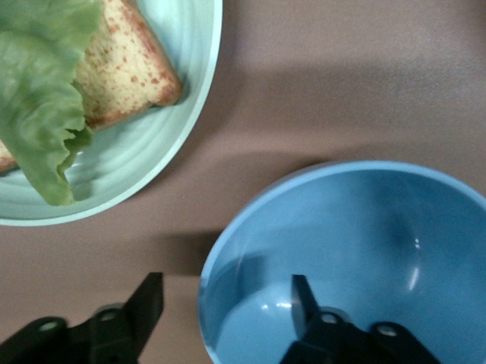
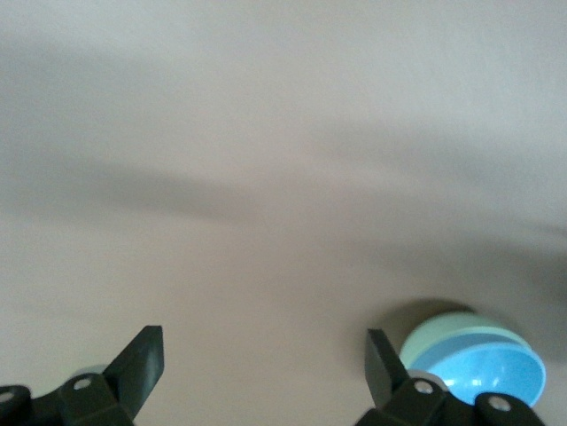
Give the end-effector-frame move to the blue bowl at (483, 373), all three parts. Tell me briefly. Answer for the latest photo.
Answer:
22.2 cm to the right, 12.3 cm down and 19.2 cm forward.
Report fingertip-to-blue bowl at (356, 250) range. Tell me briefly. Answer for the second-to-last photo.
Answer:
It measures 7.9 cm.
